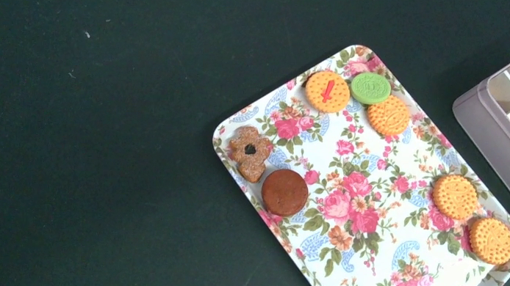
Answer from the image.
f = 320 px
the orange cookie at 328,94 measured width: 5 centimetres
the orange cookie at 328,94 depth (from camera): 34 centimetres
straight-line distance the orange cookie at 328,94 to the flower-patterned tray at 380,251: 17 centimetres
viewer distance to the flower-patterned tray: 32 centimetres
